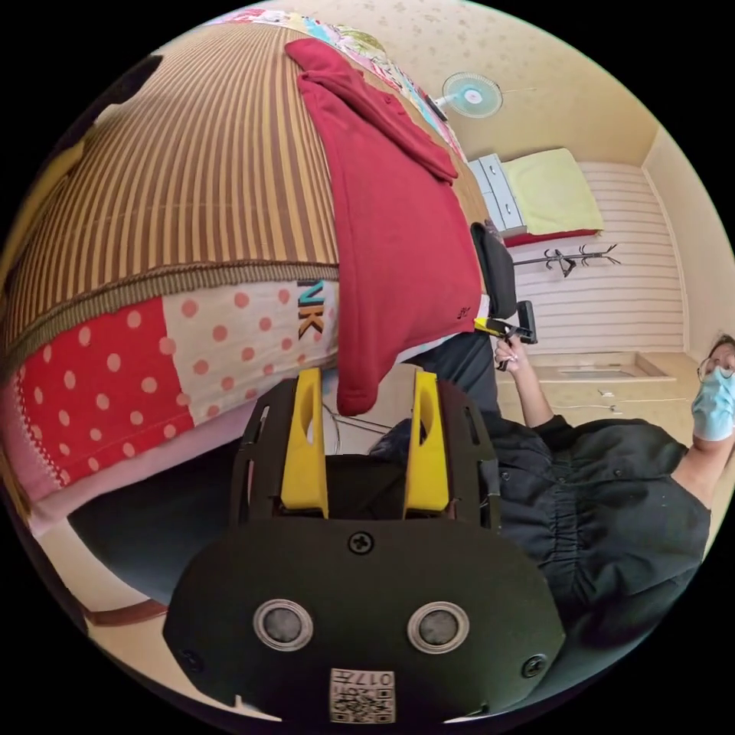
**What's the range from the camera to the spot at pixel <213, 471>, in inches? Digits only.**
5.7

**How much distance lies between the spot at pixel <329, 305> and the spot at pixel <351, 268>, point to point, in inches? Digits only.**
1.6

**From where this photo was taken, how far away is the spot at pixel <329, 305>, in inches? Digits only.**
7.6

